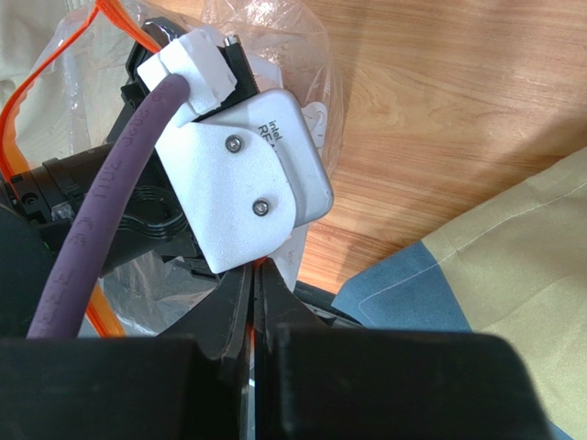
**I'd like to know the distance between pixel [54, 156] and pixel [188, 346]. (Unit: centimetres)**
Straight-line distance, pixel [54, 156] to pixel [188, 346]: 44.0 cm.

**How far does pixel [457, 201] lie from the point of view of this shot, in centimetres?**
Pixel [457, 201] lies at roughly 29.6 cm from the camera.

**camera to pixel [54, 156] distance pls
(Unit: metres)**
The camera is separated from pixel [54, 156] by 0.393 m.

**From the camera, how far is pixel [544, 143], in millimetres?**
The depth of pixel [544, 143] is 263 mm.

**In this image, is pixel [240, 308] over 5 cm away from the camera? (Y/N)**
Y

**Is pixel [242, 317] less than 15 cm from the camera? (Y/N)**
Y

